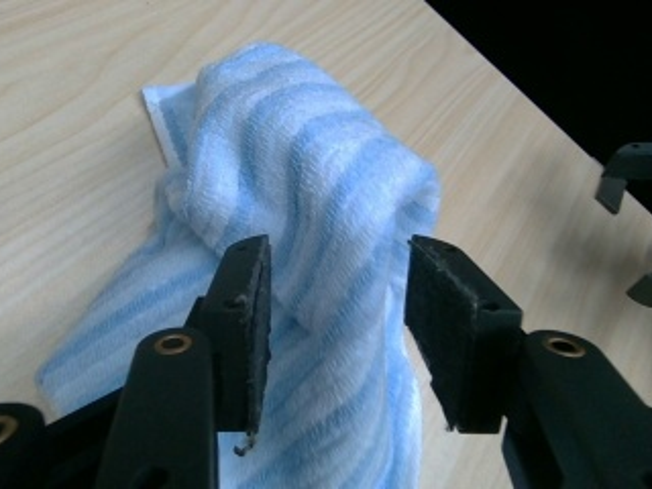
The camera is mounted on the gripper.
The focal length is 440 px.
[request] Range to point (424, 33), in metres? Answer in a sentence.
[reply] In this image, the depth of point (424, 33) is roughly 0.355 m.
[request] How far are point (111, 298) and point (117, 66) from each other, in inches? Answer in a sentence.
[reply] As the crow flies, point (111, 298) to point (117, 66) is 5.3 in.
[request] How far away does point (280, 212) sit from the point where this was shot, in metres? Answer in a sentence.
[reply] The distance from the camera to point (280, 212) is 0.137 m.
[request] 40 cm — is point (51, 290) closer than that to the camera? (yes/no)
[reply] yes
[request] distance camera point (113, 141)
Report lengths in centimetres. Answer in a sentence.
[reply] The camera is separated from point (113, 141) by 20.5 cm.
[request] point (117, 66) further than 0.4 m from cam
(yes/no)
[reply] no
